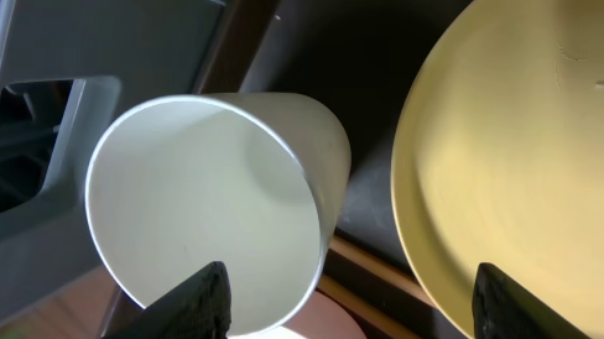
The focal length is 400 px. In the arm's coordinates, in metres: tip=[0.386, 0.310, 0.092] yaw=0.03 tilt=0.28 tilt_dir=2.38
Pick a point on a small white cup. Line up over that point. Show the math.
Small white cup: pixel (219, 168)
Where the gripper would land: (389, 178)
Error right in the image ≈ -0.070 m
Error up in the image ≈ 0.008 m
Image right, in the arm's axes = (cos(yaw), sin(yaw)) = (cos(0.03), sin(0.03)) = (1.000, 0.030)
Image up, in the arm's axes = (-sin(yaw), cos(yaw)) = (-0.030, 1.000)
Move = error right × image right + error up × image up = -0.070 × (1.000, 0.030) + 0.008 × (-0.030, 1.000) = (-0.070, 0.006) m
Goal = tip + move = (0.386, 0.310) + (-0.070, 0.006) = (0.316, 0.316) m
Distance to move = √((-0.070)² + 0.006²) = 0.070 m
Lined up before the move (within 0.02 m)? 0.070 ≥ 0.02, so no
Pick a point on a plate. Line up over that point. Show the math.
Plate: pixel (568, 168)
Where the gripper would land: (389, 178)
Error right in the image ≈ 0.075 m
Error up in the image ≈ 0.011 m
Image right, in the arm's axes = (cos(yaw), sin(yaw)) = (cos(0.03), sin(0.03)) = (1.000, 0.030)
Image up, in the arm's axes = (-sin(yaw), cos(yaw)) = (-0.030, 1.000)
Move = error right × image right + error up × image up = 0.075 × (1.000, 0.030) + 0.011 × (-0.030, 1.000) = (0.075, 0.013) m
Goal = tip + move = (0.386, 0.310) + (0.075, 0.013) = (0.461, 0.323) m
Distance to move = √(0.075² + 0.013²) = 0.076 m
Lined up before the move (within 0.02 m)? 0.076 ≥ 0.02, so no
